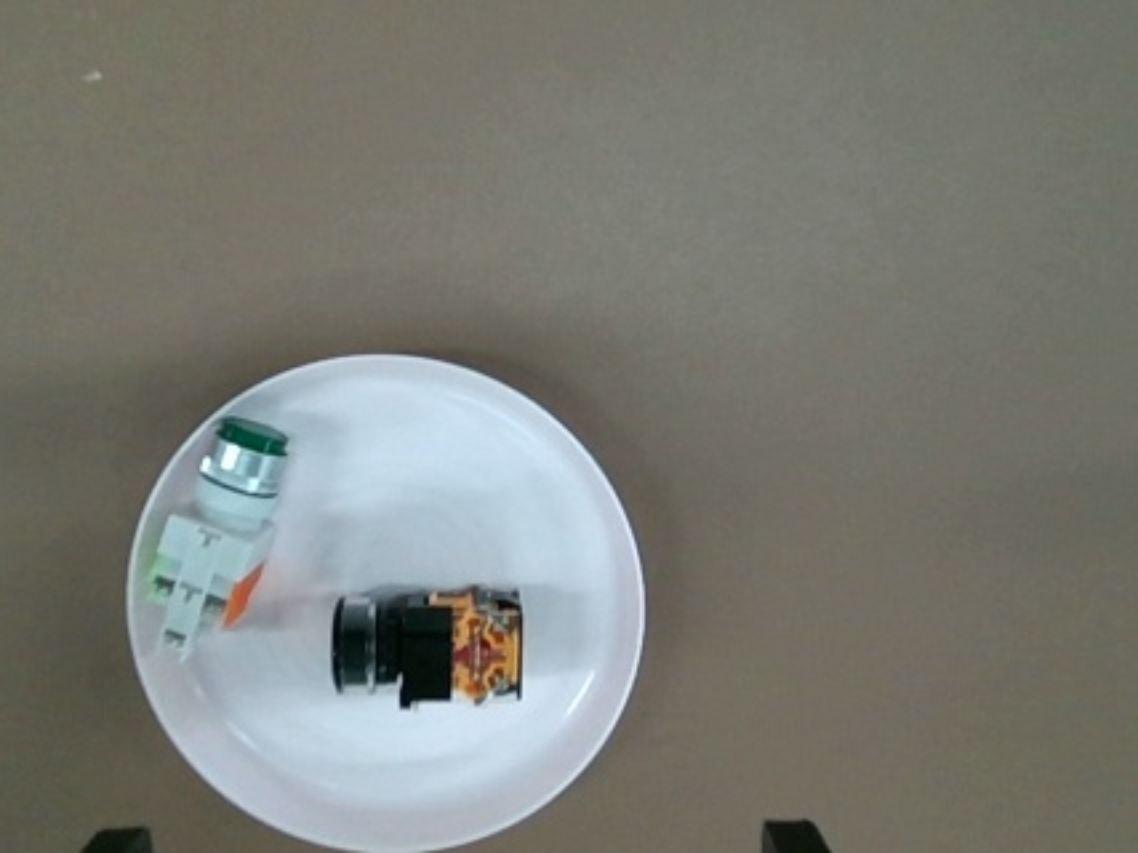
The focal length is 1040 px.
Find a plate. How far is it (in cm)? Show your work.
Position in the image: (433, 478)
Opposite edges: (129, 603), (643, 603)
Span in pixels = 643 - 129 = 514 px
Physical span: about 18.4 cm
Distance from the camera = focal length * physical span / span in pixels = 1040 * 18.4 / 514 = 37.2 cm
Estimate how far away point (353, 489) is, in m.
0.378
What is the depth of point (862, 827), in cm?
40.0
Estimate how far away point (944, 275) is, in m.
0.366
